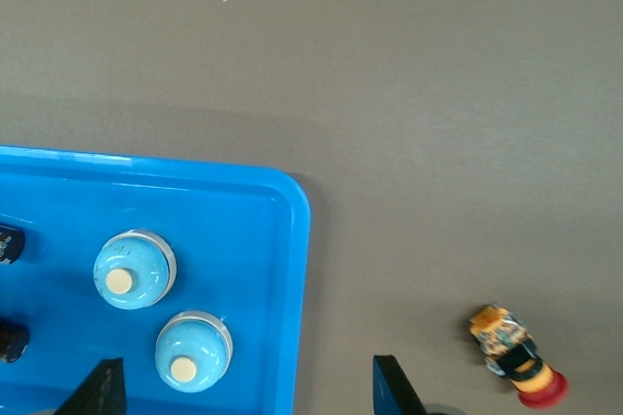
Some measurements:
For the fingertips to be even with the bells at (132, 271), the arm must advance 15.9 cm.
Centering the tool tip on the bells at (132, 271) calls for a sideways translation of 9.7 cm to the left.
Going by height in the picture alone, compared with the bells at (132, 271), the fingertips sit lower.
